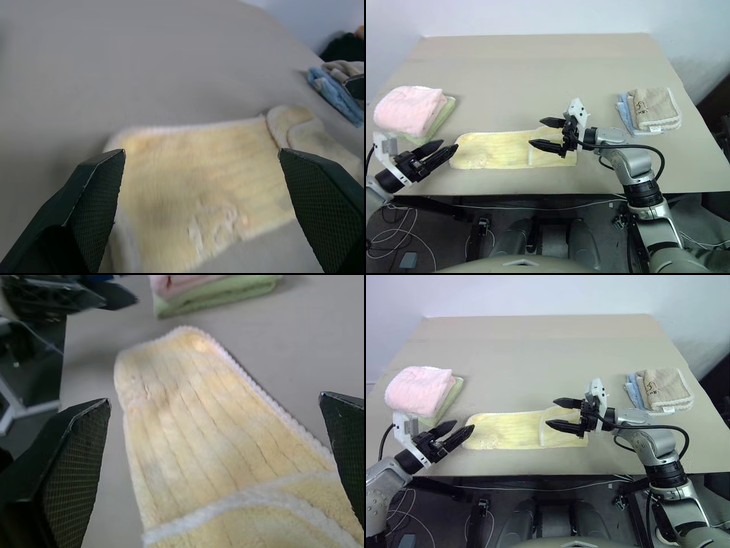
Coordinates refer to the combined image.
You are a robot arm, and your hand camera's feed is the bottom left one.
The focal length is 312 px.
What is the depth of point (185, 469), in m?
0.21
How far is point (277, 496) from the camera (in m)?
0.17
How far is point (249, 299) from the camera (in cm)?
42.4
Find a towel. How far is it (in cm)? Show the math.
Pixel: (199, 435)
Endpoints: (131, 476), (321, 445)
Apparent size = sqrt((321 - 131)^2 + (476 - 445)^2) = 193 px
Physical size ≈ 13.1 cm
Distance from the camera = focal length * physical size / apparent size = 312 * 13.1 / 193 = 21.2 cm
